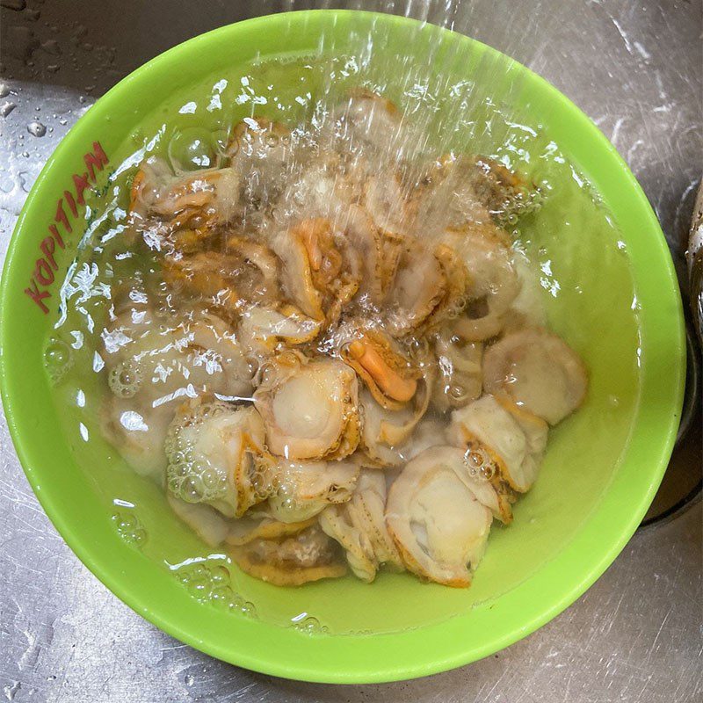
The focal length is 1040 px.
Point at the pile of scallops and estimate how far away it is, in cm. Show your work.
Pixel: (334, 350)
Endpoints: (232, 132), (450, 585)
Size in pixels = sqrt((450 - 232)**2 + (585 - 132)**2) = 503 px
Real size ~ 17.0 cm
Distance = focal length * real size / size in pixels = 1040 * 17.0 / 503 = 35.1 cm
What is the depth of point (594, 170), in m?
0.36
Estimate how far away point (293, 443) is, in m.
0.34
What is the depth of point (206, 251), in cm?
35.7
